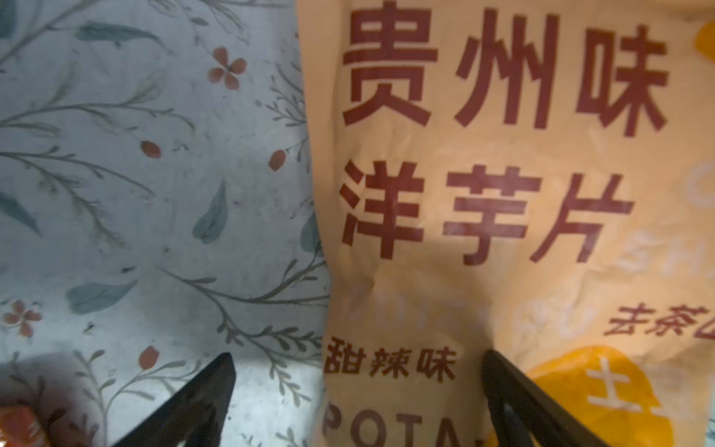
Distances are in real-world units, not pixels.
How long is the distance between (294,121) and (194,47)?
0.143 feet

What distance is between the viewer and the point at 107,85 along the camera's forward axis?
0.10m

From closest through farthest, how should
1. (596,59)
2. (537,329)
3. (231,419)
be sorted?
(596,59) → (537,329) → (231,419)

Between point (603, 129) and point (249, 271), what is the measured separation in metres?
0.13

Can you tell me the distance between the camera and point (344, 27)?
6.9cm

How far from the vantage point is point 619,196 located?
7.4 centimetres

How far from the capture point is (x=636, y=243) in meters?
0.08

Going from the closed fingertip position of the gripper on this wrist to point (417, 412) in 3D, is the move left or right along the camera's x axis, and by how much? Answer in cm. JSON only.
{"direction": "right", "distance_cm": 2.3}

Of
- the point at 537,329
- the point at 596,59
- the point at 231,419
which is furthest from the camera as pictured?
the point at 231,419

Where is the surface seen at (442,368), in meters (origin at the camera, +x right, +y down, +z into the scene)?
(0.031, 0.050, 0.093)

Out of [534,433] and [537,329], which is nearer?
[534,433]

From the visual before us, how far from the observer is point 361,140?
0.07 meters

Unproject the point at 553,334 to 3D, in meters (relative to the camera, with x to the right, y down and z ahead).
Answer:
(0.072, 0.038, 0.092)

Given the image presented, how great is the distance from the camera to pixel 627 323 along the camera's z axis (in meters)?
0.09

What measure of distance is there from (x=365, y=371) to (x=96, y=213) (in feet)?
0.40

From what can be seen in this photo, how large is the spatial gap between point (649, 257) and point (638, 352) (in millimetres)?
43

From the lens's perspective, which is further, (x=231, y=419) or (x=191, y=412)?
(x=231, y=419)

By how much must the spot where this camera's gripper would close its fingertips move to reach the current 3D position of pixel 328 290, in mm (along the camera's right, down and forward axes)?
(-12, -24, 14)

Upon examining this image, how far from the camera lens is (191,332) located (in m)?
0.11

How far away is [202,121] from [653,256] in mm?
166

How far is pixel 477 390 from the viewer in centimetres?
9.4

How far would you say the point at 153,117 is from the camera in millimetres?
97

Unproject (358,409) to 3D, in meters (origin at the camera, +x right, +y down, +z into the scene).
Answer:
(0.000, 0.066, 0.096)

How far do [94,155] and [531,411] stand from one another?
171 mm

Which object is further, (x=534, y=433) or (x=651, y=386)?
(x=651, y=386)

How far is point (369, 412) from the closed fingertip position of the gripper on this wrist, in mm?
17

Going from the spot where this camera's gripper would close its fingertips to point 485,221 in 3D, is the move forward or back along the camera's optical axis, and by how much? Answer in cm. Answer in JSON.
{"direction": "back", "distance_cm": 1.9}
